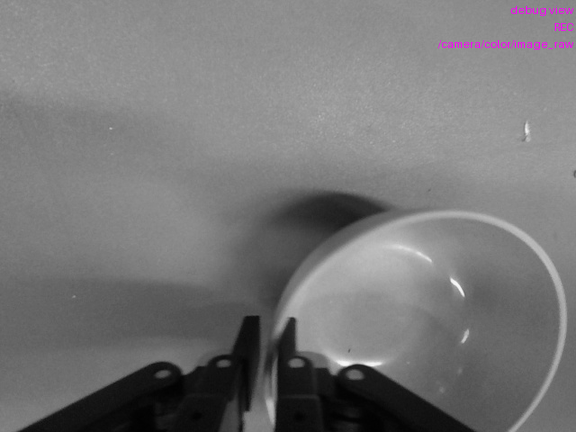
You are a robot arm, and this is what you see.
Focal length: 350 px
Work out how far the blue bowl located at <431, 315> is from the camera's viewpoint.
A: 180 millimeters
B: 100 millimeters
A
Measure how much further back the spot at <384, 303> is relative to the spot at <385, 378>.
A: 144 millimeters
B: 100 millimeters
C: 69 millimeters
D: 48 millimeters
C
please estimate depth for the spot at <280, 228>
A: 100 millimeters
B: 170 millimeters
B
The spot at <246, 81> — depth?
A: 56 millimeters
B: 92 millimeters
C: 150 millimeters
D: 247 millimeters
C
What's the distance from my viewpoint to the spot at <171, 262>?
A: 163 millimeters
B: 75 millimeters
A
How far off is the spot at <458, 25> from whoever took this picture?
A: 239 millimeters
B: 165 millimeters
B
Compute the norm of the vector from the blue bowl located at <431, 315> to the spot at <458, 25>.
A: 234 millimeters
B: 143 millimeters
B
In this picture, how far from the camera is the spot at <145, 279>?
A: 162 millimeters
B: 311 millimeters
A
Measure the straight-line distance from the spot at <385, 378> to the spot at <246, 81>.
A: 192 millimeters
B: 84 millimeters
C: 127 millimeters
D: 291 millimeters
C
